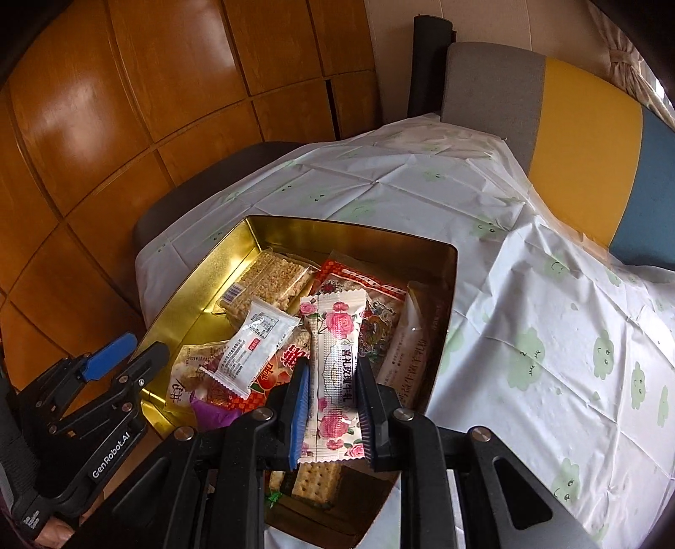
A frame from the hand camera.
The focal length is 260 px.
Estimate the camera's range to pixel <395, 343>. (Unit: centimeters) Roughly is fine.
Roughly 21 cm from the viewpoint.
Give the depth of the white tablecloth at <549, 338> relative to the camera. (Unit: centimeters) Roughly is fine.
That's 20 cm.
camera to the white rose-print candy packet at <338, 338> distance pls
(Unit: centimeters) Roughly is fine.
The white rose-print candy packet at <338, 338> sits about 12 cm away.
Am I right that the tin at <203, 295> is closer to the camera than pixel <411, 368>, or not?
no
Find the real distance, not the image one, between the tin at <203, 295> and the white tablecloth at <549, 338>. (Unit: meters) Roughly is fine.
Roughly 0.41 m in a straight line.
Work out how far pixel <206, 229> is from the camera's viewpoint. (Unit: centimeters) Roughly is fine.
Estimated at 44 cm.
